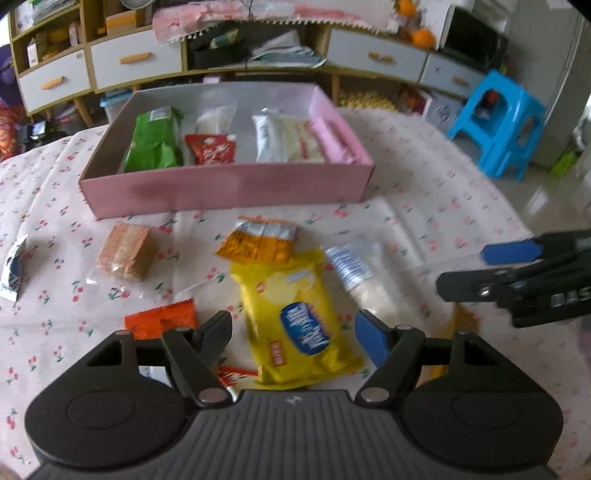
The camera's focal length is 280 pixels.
| range to the surface at <471, 227> | 25.5 cm. |
| 3D distance between the surface at <472, 131> and the surface at <471, 227> | 111.2 cm. |
| estimated depth of the surface at <345, 173> | 22.1 cm. |
| additional distance the surface at <265, 251> beyond the surface at <445, 345> | 9.0 cm. |
